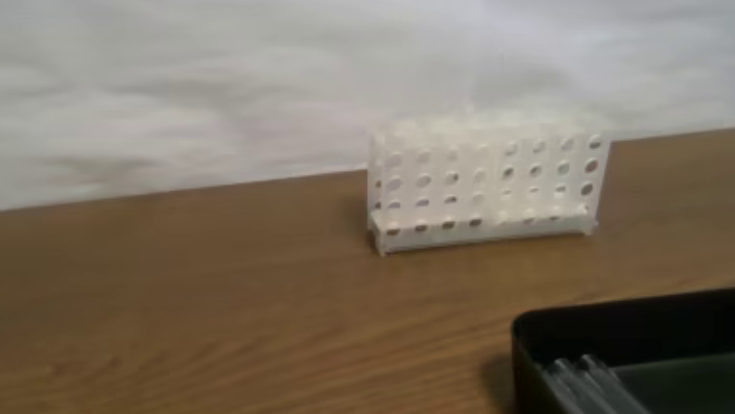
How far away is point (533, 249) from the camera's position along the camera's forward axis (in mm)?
514

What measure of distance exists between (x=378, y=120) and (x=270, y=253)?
20.8 cm

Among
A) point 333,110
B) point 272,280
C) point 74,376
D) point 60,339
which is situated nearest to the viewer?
point 74,376

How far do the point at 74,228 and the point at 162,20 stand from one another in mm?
203

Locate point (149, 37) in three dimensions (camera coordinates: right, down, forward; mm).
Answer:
(-197, -153, 551)

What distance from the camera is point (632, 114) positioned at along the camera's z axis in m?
0.720

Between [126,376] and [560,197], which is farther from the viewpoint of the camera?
[560,197]

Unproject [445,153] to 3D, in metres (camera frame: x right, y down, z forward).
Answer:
(0.056, -0.039, 0.480)

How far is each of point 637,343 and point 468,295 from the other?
4.42 inches

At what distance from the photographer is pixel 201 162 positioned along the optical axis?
61.5 cm

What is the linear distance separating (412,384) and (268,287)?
0.467ft

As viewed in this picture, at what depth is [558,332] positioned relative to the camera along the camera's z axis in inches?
14.34

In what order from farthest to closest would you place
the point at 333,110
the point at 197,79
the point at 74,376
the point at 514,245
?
the point at 333,110 → the point at 197,79 → the point at 514,245 → the point at 74,376

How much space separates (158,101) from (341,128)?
18.2cm

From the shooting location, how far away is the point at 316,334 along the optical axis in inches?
16.00

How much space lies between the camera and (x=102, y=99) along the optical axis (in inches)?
22.18

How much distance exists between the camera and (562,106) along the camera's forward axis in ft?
2.273

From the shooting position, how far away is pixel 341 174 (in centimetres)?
64.8

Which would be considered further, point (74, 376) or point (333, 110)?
point (333, 110)

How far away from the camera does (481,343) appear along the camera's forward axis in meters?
0.403

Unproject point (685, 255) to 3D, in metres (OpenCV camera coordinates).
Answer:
(0.239, 0.038, 0.507)

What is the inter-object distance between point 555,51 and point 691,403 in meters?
0.402

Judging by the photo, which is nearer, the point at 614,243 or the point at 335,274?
the point at 335,274
